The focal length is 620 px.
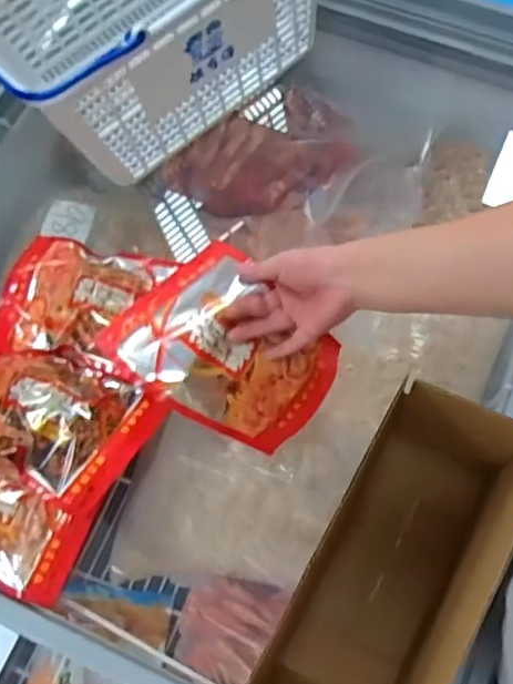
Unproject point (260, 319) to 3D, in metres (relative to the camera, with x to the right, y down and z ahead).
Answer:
(0.008, -0.022, 0.658)

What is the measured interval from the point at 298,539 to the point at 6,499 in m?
0.357

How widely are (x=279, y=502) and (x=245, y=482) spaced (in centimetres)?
5.5

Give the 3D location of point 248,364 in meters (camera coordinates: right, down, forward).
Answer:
(-0.004, 0.025, 0.673)

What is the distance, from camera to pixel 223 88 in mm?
863

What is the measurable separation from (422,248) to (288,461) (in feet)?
1.371

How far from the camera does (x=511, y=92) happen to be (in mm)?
896

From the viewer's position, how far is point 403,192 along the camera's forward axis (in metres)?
0.936

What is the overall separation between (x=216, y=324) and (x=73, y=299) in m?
0.229

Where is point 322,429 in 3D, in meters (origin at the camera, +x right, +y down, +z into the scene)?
(0.096, 0.123, 0.854)

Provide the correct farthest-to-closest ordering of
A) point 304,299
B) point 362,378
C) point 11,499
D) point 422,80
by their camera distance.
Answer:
point 422,80 > point 362,378 > point 11,499 > point 304,299

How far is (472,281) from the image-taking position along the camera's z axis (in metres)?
0.500

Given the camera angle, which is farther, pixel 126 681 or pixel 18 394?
pixel 18 394

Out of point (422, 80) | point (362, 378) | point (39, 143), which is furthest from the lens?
point (39, 143)

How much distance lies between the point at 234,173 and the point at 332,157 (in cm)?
15.7

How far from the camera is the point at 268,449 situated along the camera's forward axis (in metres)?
0.717

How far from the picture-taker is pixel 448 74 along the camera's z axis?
0.923 metres

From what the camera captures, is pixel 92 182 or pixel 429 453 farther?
pixel 92 182

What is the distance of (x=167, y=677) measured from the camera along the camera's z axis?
665 millimetres

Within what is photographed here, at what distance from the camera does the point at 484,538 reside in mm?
620

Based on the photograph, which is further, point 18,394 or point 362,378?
point 362,378

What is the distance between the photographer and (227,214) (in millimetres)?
1020

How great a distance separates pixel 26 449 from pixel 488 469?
514mm
